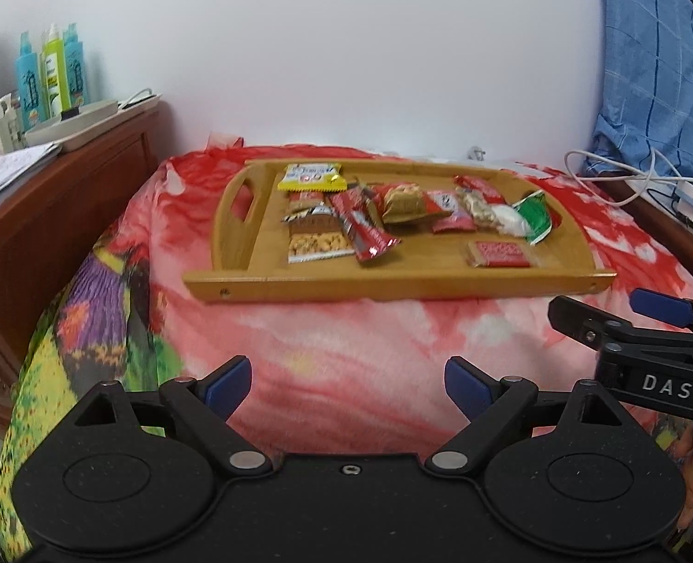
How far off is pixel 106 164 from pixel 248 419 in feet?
1.369

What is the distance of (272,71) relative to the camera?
0.543m

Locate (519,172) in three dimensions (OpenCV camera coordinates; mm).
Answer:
(340, -214, 597)

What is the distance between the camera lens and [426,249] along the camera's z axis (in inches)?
11.79

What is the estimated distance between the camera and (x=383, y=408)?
0.191m

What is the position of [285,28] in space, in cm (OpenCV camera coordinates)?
(-11.2, -45.5, 49.4)

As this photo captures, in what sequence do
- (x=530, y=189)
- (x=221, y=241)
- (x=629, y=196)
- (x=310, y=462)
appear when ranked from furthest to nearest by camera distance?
(x=629, y=196)
(x=530, y=189)
(x=221, y=241)
(x=310, y=462)

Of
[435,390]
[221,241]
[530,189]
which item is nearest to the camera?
[435,390]

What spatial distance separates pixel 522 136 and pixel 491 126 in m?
0.083

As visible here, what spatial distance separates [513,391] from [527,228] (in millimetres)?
282

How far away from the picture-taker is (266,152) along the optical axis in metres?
0.529

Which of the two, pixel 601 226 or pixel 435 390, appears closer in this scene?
pixel 435 390

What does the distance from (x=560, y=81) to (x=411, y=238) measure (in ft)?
2.021

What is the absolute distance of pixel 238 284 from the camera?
235 millimetres

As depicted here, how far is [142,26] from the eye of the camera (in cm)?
43.8

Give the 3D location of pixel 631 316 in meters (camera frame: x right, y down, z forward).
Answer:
(0.269, 0.035, 0.243)

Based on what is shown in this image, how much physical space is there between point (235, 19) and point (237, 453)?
0.678 meters

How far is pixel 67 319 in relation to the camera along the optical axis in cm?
24.1

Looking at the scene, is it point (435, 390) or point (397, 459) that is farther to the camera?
point (435, 390)

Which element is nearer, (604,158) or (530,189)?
(530,189)

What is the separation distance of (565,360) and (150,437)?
259 mm

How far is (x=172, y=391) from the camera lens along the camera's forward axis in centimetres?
8.7

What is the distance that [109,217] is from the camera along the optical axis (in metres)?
0.400
